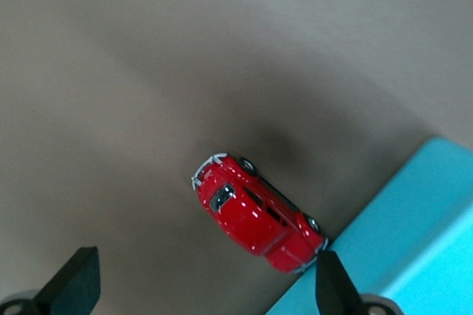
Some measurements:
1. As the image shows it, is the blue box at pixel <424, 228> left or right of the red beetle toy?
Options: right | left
right
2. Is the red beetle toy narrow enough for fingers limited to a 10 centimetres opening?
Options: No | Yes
Yes
